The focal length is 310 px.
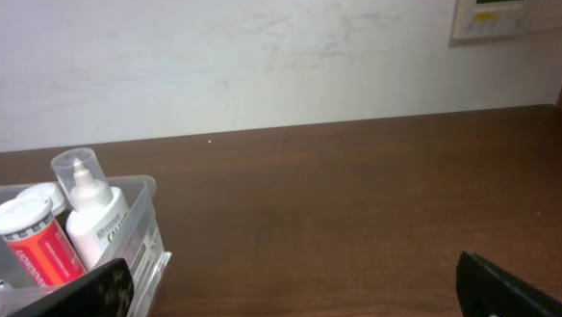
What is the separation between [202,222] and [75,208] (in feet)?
0.531

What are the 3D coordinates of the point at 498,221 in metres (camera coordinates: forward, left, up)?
(0.347, -0.244, -0.070)

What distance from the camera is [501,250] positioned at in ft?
1.020

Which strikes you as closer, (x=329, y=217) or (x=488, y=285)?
(x=488, y=285)

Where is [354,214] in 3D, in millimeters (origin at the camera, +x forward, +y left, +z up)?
(377, -89, -67)

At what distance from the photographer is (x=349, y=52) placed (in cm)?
56.5

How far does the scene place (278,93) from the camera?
1.958 ft

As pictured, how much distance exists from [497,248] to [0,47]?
31.25 inches

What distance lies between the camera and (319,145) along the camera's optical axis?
54.5 cm

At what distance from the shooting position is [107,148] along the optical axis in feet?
1.956

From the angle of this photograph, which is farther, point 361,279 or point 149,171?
point 149,171

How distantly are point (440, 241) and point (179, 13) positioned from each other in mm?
515

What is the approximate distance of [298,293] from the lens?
286 mm

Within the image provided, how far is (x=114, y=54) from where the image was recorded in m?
0.552

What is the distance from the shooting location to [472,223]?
347 mm

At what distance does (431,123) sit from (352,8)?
256mm

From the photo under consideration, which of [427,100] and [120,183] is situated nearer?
[120,183]

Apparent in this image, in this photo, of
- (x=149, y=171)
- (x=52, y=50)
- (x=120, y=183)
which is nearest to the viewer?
(x=120, y=183)

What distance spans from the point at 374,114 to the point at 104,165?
20.12 inches

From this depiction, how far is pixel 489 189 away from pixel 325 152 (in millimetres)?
234

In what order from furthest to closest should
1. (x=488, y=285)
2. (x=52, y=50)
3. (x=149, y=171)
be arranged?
(x=52, y=50) → (x=149, y=171) → (x=488, y=285)

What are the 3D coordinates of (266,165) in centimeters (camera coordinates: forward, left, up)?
(49.8, 2.4, -1.1)

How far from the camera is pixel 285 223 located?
37.3 centimetres
